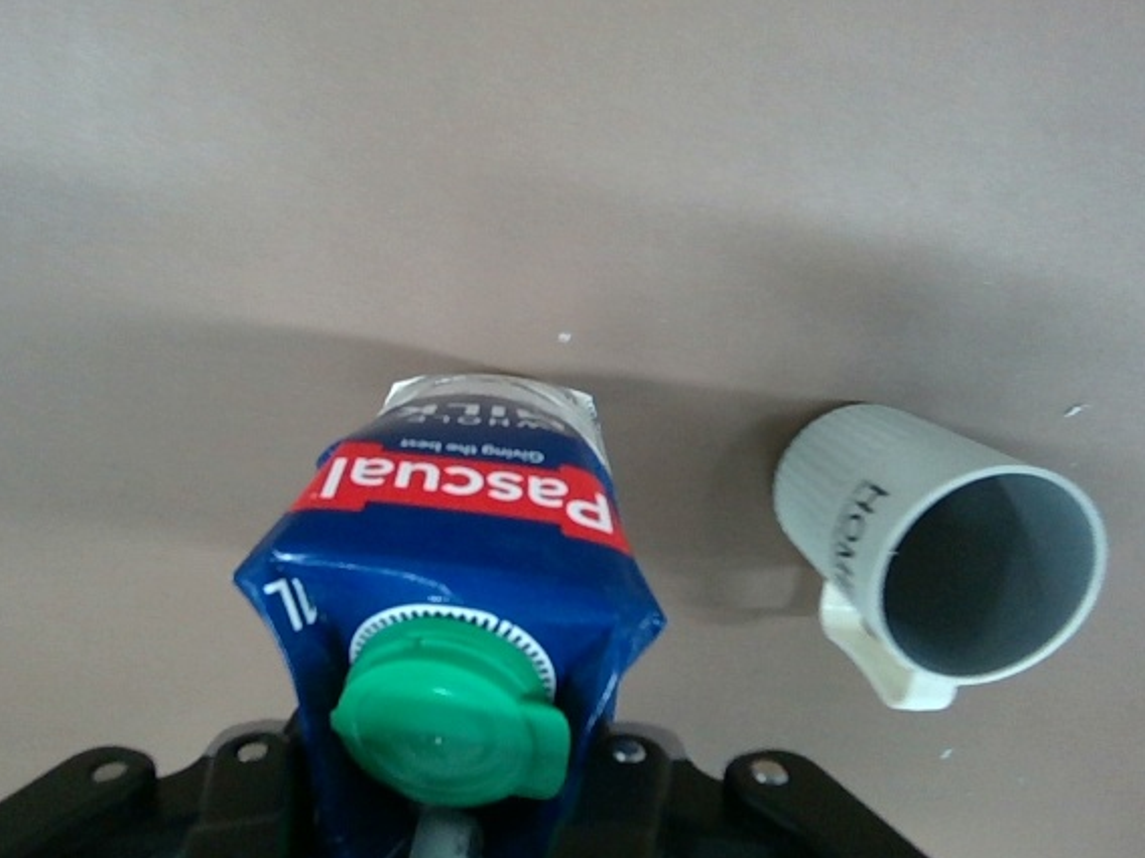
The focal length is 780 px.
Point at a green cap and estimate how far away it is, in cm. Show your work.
Location: (444, 716)
Endpoints: (349, 673), (567, 762)
Size in the image = √((567 - 349)² + (762 - 673)²) = 235 px
Real size ≈ 3.4 cm
Distance from the camera = focal length · real size / size in the image = 780 · 3.4 / 235 = 11.3 cm
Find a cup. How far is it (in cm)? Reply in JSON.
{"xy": [958, 554], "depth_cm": 31.9}
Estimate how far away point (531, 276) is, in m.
0.320
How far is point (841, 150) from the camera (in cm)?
31.3
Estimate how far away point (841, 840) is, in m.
0.095
